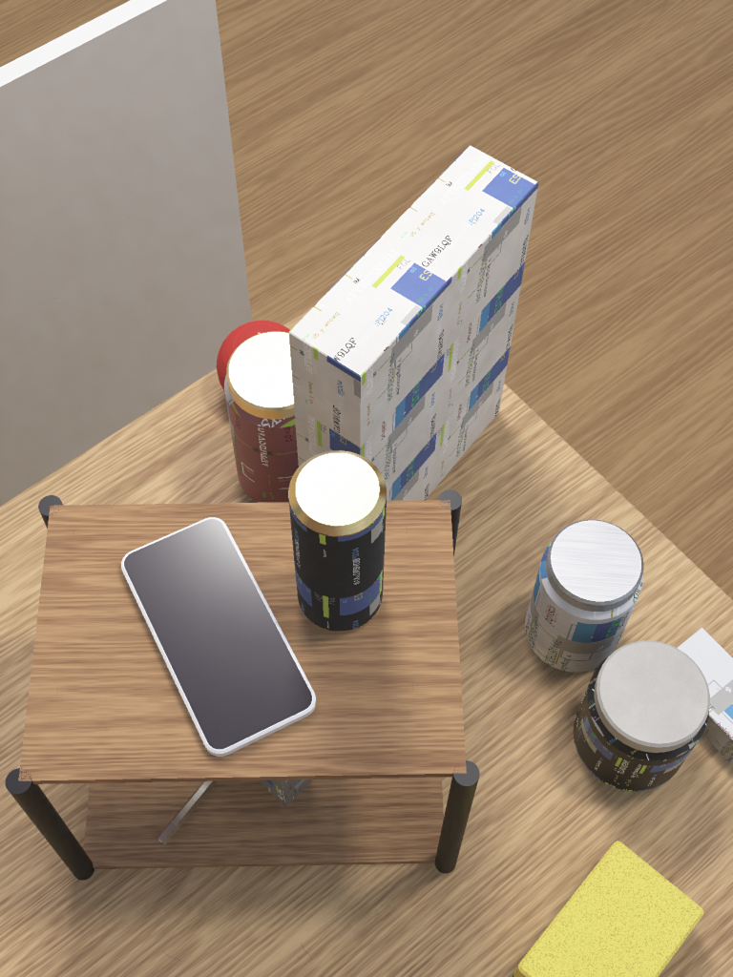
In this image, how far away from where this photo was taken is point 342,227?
86.88 inches

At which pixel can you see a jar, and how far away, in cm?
(641,716), 89.7 cm

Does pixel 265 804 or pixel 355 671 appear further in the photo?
pixel 265 804

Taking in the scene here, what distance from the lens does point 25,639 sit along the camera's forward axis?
1.027m

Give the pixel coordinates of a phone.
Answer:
(218, 636)

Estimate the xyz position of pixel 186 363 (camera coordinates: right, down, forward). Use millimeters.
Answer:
(-219, -153, 1595)

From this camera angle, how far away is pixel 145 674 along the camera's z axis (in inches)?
31.14

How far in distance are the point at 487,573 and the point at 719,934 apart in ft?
1.047

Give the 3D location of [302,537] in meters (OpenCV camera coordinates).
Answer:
(-0.035, 0.027, 0.712)

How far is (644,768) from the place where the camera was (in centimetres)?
91.8

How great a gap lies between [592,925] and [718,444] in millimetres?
1232

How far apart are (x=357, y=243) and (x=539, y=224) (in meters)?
0.311

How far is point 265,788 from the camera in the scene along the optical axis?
96.3 cm

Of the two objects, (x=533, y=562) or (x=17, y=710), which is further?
(x=533, y=562)

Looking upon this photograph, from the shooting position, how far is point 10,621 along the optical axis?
1.035m

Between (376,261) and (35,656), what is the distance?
1.084 ft

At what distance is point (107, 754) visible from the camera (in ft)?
2.512

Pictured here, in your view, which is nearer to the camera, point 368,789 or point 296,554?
point 296,554

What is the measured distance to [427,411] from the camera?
3.154ft
